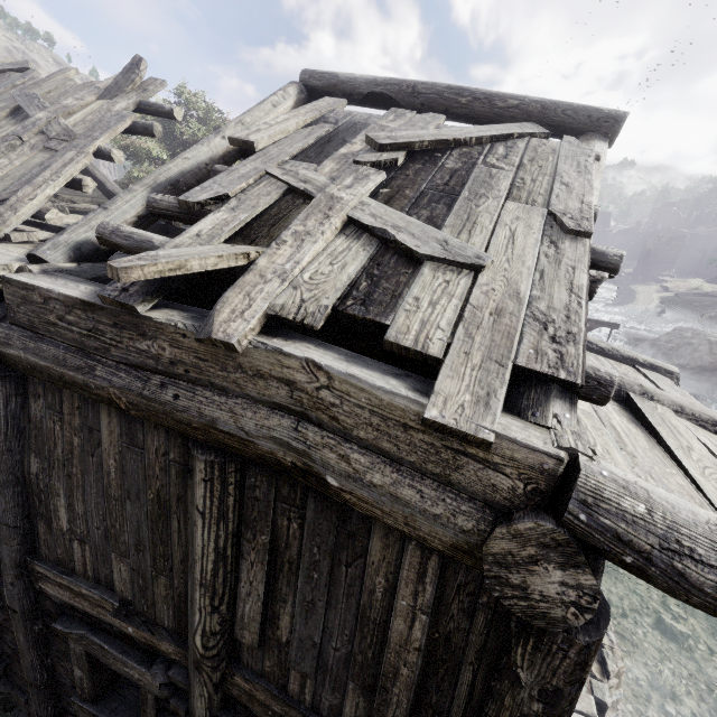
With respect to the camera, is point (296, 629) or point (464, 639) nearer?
point (464, 639)

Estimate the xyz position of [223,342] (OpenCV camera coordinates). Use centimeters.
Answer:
(-84, -10, 223)

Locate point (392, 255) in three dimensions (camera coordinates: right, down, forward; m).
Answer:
(0.27, -0.81, 2.84)

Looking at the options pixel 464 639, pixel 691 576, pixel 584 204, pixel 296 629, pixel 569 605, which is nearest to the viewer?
pixel 691 576

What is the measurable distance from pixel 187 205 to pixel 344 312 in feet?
6.82

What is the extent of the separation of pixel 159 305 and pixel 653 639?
11879 mm

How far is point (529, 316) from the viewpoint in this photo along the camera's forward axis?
7.86 ft

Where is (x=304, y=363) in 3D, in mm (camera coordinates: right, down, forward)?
(-332, 31, 2188)

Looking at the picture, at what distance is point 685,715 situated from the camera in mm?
6832

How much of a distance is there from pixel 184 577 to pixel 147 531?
509 millimetres

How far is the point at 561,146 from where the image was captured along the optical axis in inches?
172

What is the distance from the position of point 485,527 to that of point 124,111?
26.4 ft

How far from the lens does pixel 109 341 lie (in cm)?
266

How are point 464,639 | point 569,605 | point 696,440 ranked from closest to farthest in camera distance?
point 569,605, point 464,639, point 696,440

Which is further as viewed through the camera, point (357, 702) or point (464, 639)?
point (357, 702)

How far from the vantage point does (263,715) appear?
10.2 ft

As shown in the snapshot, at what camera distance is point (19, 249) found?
176 inches

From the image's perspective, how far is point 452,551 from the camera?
2.02 metres

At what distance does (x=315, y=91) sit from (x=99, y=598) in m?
7.69

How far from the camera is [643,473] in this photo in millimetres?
2242

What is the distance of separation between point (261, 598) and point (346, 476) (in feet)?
4.60

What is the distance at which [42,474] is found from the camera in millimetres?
3375

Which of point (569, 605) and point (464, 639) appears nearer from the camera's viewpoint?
point (569, 605)
